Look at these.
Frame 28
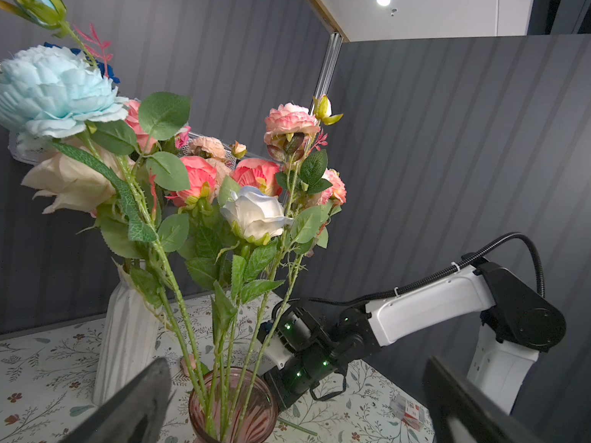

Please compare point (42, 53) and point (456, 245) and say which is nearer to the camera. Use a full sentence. Checking point (42, 53) against point (456, 245), the one with less depth is point (42, 53).
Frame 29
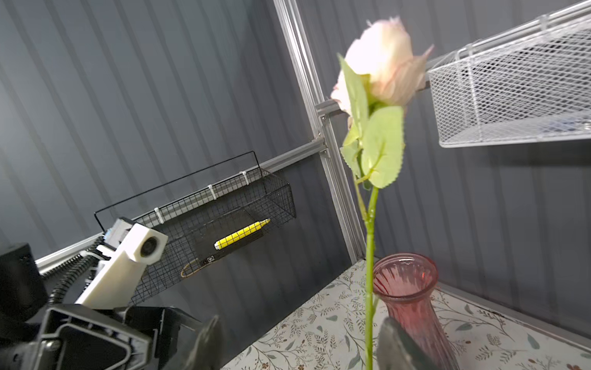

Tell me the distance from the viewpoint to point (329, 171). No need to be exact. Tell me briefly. The depth of point (329, 171) is 821 mm.
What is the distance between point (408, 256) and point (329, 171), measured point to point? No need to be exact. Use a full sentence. The real-world distance between point (408, 256) and point (329, 171) is approximately 446 mm.
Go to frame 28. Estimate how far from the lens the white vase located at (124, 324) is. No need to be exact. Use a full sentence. The camera is separated from the white vase located at (124, 324) by 409 mm.
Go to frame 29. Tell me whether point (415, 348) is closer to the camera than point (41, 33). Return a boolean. true
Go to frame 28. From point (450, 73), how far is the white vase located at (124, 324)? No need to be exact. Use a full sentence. The segment joining point (450, 73) and the white vase located at (124, 324) has a length of 958 mm.
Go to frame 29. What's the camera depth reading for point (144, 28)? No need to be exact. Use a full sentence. Seen from the camera, point (144, 28) lies at a depth of 574 mm.
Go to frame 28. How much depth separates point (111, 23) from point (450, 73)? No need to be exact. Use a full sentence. The additional distance from the camera to point (450, 73), beyond point (111, 23), is 237 mm.
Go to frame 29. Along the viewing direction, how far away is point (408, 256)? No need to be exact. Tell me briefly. The depth of point (408, 256) is 405 mm.
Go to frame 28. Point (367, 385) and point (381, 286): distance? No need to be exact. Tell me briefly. The distance separating point (367, 385) and point (381, 286) is roughly 273 mm.
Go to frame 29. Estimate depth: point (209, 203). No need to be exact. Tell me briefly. Measured from the camera, point (209, 203) is 647 mm away.
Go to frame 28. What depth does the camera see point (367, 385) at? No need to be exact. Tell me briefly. Along the camera's viewing axis, point (367, 385) is 702 mm out.
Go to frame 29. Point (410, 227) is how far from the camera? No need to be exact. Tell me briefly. The camera sees point (410, 227) at a depth of 677 mm.
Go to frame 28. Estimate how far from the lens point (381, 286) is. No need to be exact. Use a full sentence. Judging by eye, point (381, 286) is 836 mm from the camera.
